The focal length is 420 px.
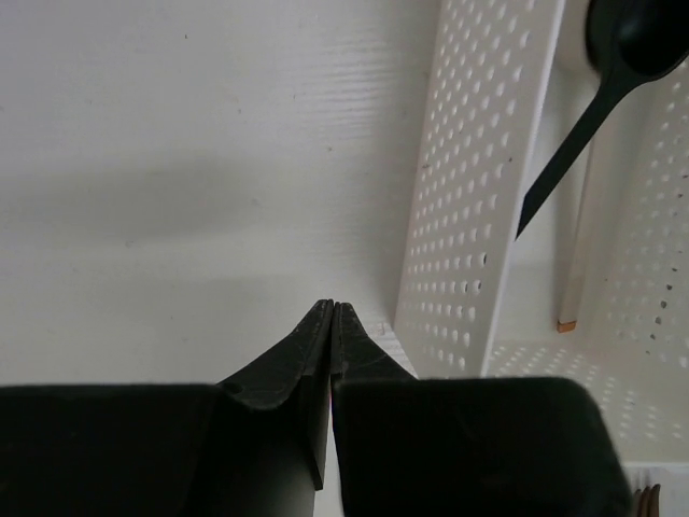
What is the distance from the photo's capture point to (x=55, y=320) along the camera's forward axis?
0.210m

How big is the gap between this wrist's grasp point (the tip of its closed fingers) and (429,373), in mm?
52

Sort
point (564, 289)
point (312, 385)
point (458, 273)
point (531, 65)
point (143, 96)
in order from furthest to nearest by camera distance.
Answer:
point (564, 289)
point (143, 96)
point (458, 273)
point (531, 65)
point (312, 385)

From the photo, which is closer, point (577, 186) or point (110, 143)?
point (110, 143)

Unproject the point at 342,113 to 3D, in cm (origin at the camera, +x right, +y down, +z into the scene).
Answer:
(-0.2, -7.2, 20.1)

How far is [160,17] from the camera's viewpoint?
181mm

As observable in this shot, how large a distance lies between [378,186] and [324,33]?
7.4 cm

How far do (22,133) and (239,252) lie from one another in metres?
0.108

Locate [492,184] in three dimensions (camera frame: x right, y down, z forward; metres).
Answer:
(0.045, -0.025, 0.130)

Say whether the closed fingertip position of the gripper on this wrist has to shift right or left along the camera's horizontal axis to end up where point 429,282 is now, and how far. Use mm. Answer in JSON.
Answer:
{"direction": "right", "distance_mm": 41}

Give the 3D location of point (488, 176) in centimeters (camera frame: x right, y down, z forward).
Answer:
(4.4, -2.8, 13.3)

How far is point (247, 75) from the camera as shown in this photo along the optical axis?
19.1 centimetres

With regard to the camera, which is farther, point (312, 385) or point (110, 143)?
point (110, 143)

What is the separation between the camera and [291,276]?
219 mm

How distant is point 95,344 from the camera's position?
215mm

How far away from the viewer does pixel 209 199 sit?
0.204 m

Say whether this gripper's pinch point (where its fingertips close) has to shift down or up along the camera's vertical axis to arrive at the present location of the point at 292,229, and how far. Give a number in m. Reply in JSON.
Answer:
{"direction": "up", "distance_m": 0.034}

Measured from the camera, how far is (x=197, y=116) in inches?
7.60

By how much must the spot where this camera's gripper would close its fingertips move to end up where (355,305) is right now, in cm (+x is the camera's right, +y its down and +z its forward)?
(1.0, 0.6, 7.8)

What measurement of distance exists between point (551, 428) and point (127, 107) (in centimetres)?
21.2

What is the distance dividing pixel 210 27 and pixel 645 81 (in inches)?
7.17

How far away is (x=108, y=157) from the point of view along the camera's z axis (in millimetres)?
193

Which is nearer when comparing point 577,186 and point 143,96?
point 143,96

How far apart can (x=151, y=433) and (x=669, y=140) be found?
241 millimetres

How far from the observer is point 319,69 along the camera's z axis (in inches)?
7.65

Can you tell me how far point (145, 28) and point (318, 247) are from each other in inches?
4.87

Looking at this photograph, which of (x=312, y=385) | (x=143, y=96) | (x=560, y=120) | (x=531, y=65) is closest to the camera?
(x=312, y=385)
